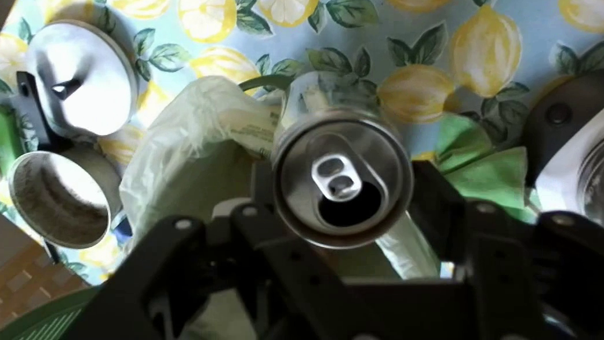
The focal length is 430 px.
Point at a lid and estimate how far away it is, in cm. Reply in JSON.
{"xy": [79, 65], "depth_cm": 54.6}
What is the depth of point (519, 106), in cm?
45.2
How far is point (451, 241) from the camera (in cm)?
13.3
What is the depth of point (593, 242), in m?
0.11
